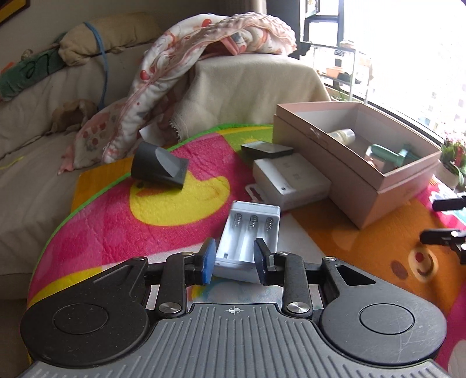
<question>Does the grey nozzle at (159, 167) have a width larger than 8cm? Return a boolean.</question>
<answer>false</answer>
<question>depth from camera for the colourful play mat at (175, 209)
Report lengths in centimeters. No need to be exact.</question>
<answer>23cm</answer>
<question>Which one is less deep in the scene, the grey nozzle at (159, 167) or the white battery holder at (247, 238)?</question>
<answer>the white battery holder</answer>
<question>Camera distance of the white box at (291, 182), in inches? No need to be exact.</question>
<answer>9in</answer>
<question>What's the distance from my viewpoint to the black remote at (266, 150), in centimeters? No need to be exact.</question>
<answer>27cm</answer>
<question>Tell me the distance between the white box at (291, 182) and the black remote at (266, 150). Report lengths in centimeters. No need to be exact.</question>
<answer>7cm</answer>
